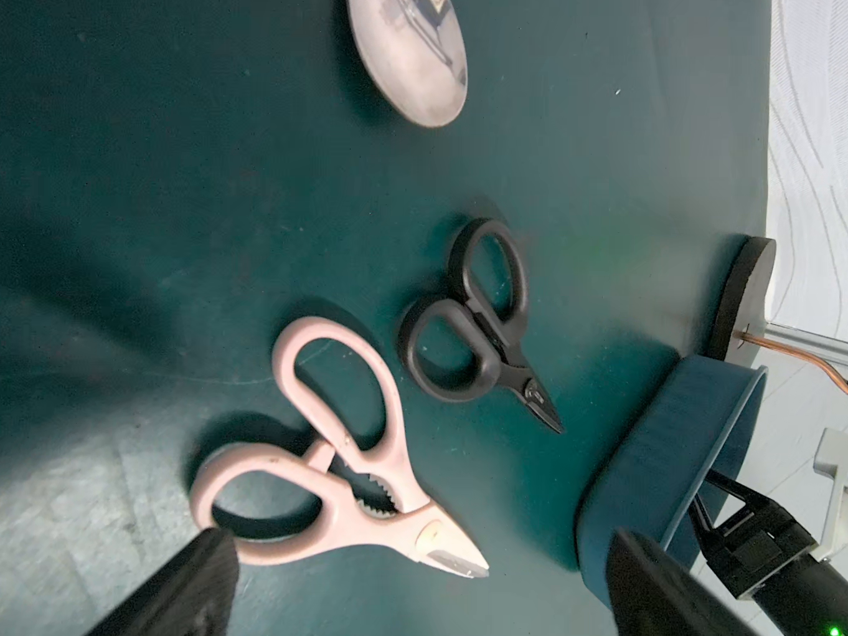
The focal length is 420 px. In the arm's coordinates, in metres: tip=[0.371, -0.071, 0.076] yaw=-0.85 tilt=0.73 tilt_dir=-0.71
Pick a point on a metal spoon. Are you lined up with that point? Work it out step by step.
Metal spoon: at (408, 41)
Going straight down, the gripper lands at: (295, 425)
Offset right in the image: about 0.037 m
Offset up in the image: about 0.106 m
Image right, in the arm's axes = (cos(yaw), sin(yaw)) = (cos(-0.85), sin(-0.85)) = (0.660, -0.751)
Image up, in the arm's axes = (-sin(yaw), cos(yaw)) = (0.751, 0.660)
Move = offset right * image right + offset up * image up = 0.037 * (0.660, -0.751) + 0.106 * (0.751, 0.660) = (0.104, 0.042) m
New position = tip + move = (0.371, -0.071) + (0.104, 0.042) = (0.475, -0.029) m
Length of the move = sqrt(0.104^2 + 0.042^2) = 0.112 m
Lined up (within 0.02 m)? 0.112 >= 0.02, so no
